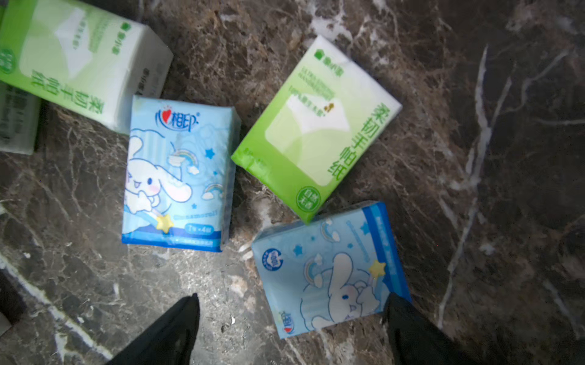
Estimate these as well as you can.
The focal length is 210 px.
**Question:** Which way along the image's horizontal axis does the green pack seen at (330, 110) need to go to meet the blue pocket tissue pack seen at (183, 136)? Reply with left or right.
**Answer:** left

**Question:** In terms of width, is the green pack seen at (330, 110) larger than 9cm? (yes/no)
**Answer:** no

